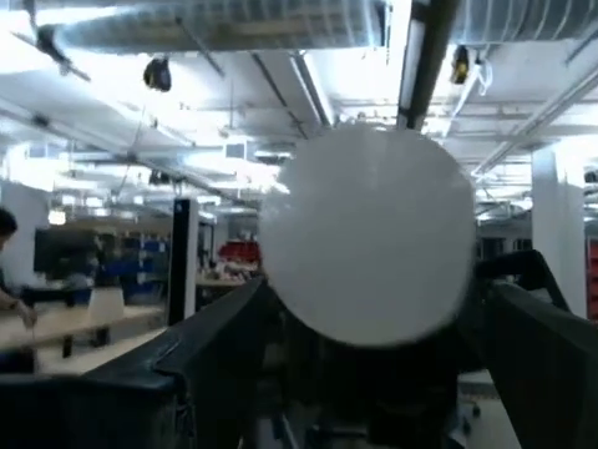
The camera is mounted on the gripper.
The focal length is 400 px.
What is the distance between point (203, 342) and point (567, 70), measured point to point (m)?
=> 3.831 m.
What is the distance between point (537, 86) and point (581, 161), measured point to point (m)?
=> 1.153 m.
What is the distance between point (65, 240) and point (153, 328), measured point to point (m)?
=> 1.507 m.
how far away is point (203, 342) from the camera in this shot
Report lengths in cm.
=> 7.1 cm.
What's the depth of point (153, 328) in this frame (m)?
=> 3.496 m.
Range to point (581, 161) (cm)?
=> 383.3 cm.
